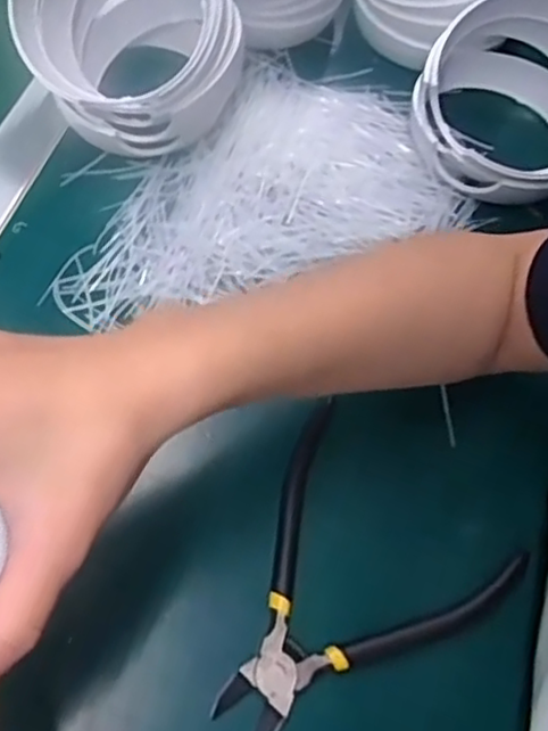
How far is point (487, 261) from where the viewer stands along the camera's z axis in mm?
348

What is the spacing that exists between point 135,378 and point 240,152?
10.04 inches

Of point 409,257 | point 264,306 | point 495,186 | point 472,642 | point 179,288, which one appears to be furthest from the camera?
point 495,186

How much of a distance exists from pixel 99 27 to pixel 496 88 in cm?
28.2

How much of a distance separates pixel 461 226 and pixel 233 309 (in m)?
0.24

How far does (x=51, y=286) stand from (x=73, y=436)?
206 millimetres

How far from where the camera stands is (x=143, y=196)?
439 millimetres

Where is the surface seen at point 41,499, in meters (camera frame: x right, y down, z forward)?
(-0.069, 0.038, 0.221)

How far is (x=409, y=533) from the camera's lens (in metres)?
0.40

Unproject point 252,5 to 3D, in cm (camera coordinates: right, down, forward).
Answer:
(-1.3, -23.9, 46.3)

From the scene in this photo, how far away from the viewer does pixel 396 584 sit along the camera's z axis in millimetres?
386

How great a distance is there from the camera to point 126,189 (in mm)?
444

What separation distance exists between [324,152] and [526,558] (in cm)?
25.1

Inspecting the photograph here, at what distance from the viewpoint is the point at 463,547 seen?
389 millimetres

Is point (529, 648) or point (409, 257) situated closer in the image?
point (409, 257)

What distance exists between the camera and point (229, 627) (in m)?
0.35

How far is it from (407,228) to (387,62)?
14.8cm

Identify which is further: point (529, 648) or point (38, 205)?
point (38, 205)

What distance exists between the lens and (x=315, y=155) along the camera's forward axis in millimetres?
460

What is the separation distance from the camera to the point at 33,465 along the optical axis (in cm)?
22.1

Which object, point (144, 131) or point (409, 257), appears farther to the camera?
point (144, 131)

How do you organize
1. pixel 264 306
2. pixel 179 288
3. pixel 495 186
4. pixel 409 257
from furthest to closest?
pixel 495 186 > pixel 179 288 > pixel 409 257 > pixel 264 306

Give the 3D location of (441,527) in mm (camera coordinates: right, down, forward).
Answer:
(81, 77, 395)
